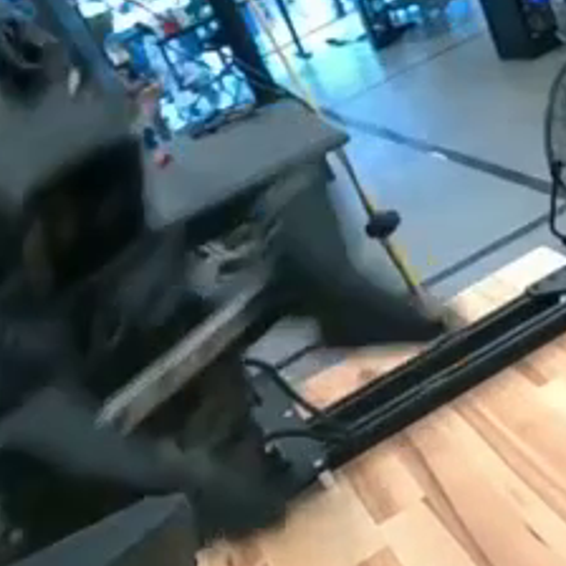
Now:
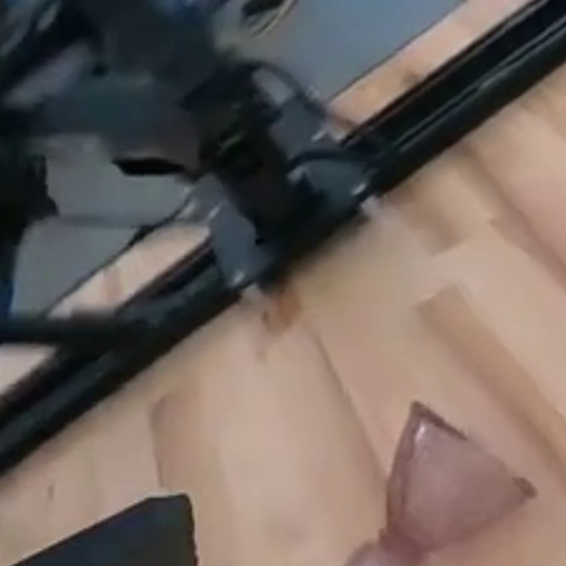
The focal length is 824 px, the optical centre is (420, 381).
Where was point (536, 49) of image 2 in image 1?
[467, 366]
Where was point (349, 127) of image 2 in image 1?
[314, 410]
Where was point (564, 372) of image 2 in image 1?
out of view
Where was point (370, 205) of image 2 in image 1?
[326, 477]
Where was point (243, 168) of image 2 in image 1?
[227, 438]
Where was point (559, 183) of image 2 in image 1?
[476, 473]
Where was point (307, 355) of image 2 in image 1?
out of view
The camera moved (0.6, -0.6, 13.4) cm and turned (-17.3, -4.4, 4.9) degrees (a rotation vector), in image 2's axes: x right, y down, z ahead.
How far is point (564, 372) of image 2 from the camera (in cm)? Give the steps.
In image 1: out of view, so can't triangulate
Depth by eye ≈ 42.5 cm
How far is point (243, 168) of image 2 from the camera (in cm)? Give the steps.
In image 1: (227, 438)
Lens distortion: small
Corrected for the turn = (227, 438) rotated by (17.3, 4.4, -4.9) degrees = (284, 201)
Shift in x = 284 - 243 = 41 px
Pixels from centre = 284 - 420 = -136 px
Depth = (focal length · move right - pixels from centre · move ahead) / shift = (824 · 0.6 - (-136) · 13.4) / 41 = (494.4 - (-1822.4)) / 41 = 2316.8 / 41 = 56.5 cm
